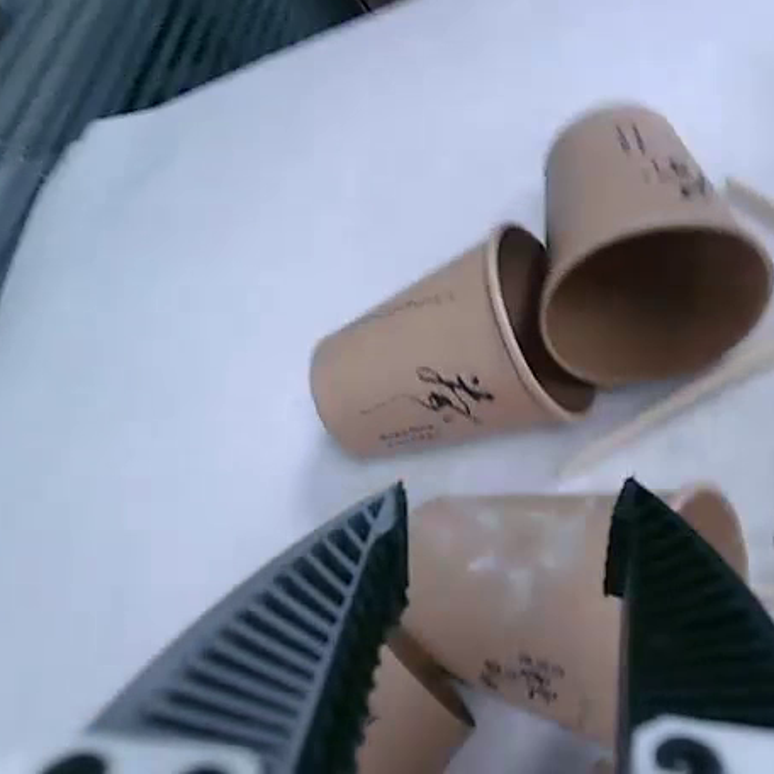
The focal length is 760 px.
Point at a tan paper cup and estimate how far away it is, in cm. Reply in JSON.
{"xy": [447, 362], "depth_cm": 23.9}
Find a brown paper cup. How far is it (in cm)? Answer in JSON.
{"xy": [659, 282], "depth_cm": 27.9}
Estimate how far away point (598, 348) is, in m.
0.268
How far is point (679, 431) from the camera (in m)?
0.258
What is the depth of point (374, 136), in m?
0.427
